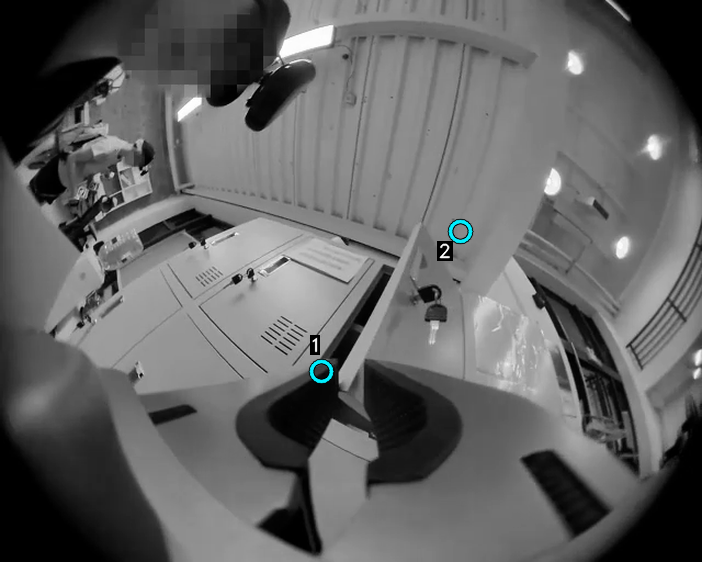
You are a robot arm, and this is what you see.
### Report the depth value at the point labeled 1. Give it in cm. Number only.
8.6

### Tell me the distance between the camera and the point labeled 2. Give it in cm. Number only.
118.5

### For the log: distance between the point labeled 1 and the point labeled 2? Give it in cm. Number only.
149.6

